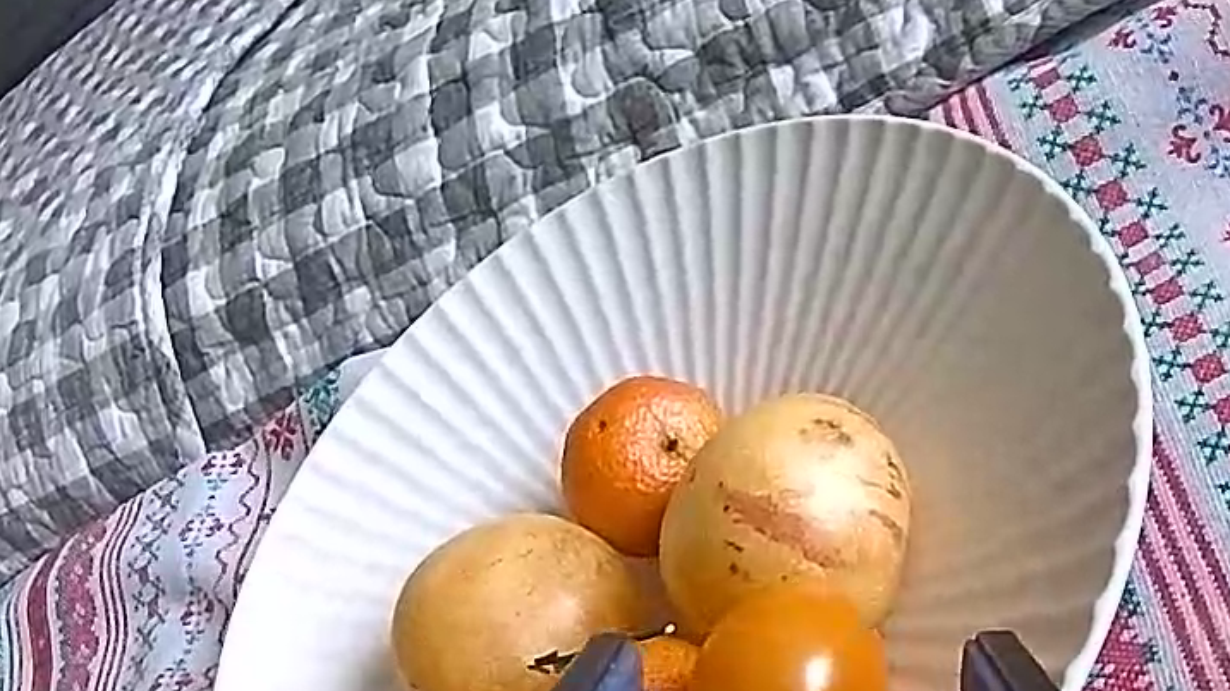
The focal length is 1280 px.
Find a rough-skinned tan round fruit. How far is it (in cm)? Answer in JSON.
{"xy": [801, 489], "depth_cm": 21.1}
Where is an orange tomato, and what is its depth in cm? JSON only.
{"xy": [791, 690], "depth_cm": 18.4}
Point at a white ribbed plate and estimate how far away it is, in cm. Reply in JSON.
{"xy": [906, 272], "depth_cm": 25.8}
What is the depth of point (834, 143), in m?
0.278
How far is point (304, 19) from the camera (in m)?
0.487
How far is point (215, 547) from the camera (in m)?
0.350
